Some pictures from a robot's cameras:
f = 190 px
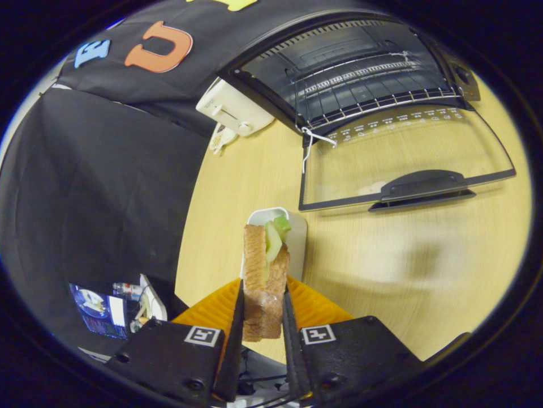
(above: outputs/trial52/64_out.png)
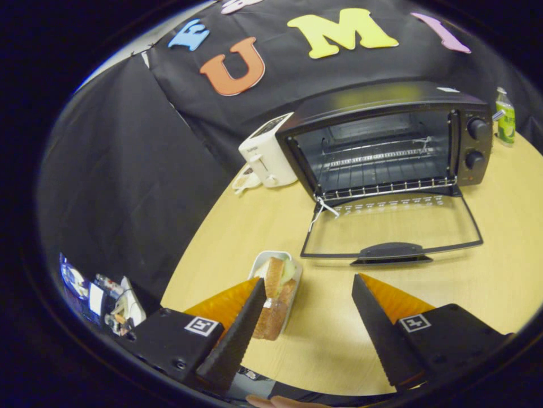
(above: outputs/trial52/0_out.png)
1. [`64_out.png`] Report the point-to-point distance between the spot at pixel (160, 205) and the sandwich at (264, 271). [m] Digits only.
0.804
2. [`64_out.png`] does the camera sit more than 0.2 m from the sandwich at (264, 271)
nope
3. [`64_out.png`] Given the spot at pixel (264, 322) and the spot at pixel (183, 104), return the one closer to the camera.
spot at pixel (264, 322)
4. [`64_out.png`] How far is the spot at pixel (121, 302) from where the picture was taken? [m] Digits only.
0.581
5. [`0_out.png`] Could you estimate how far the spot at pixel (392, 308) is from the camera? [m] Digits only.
0.071
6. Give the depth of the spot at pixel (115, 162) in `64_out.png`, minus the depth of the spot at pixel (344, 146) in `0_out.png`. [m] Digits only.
0.153
